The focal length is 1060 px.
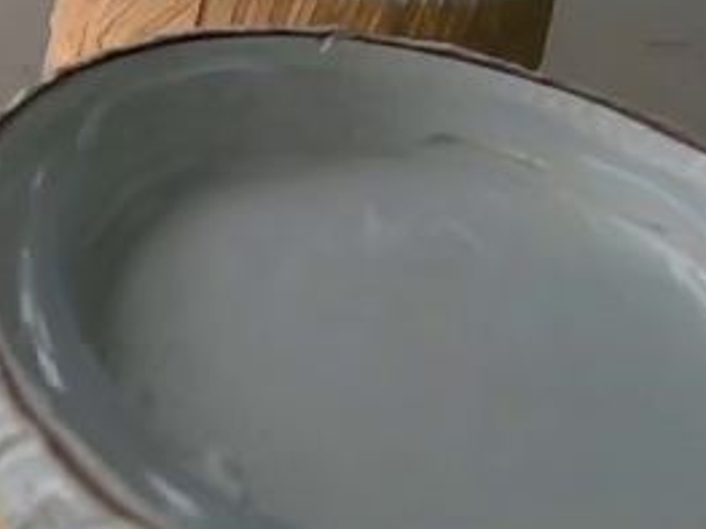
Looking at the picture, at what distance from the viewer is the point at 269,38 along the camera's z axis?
81 mm

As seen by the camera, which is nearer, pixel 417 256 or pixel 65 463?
pixel 65 463

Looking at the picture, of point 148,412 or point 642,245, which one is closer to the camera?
point 148,412

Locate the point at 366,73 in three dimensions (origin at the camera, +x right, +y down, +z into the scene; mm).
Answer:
(1, -15, 83)

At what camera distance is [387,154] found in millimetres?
80

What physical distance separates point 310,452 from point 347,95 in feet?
0.104

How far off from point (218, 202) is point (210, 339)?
0.011 metres

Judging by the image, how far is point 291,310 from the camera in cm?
6.8

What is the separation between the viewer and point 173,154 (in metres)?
0.071

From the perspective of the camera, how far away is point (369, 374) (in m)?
0.066

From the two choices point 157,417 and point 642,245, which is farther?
point 642,245

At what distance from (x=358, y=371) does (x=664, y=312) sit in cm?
2.3

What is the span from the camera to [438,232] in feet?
0.252

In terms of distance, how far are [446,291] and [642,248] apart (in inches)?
0.64

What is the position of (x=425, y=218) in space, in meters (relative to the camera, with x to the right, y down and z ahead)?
(0.005, -0.003, 0.077)

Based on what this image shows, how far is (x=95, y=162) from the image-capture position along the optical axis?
67 mm

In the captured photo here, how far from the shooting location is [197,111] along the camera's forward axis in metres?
0.074

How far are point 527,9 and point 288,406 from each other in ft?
0.259

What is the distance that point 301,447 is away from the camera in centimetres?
6.1

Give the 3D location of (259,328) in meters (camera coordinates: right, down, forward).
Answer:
(-0.006, 0.004, 0.066)

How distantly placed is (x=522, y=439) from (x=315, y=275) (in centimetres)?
1.7
